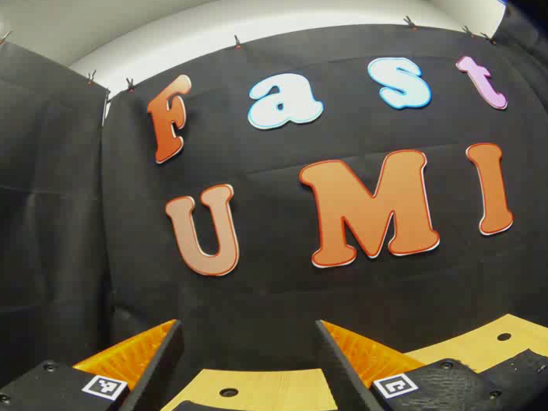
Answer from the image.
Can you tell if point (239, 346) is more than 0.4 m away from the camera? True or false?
True.
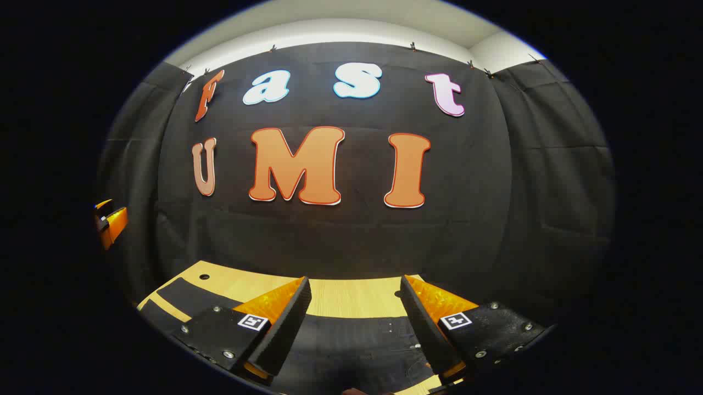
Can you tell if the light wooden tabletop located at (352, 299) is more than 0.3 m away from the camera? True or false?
True.
